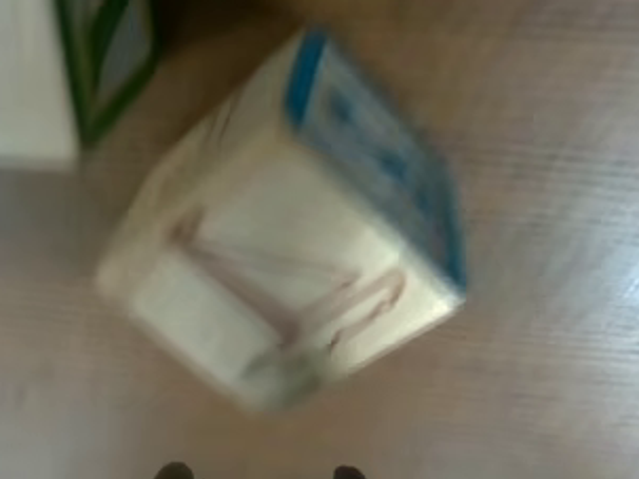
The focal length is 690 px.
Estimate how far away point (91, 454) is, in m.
0.15
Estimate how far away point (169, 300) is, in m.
0.08
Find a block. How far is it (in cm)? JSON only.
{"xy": [285, 260], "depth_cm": 7.2}
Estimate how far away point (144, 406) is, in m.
0.14
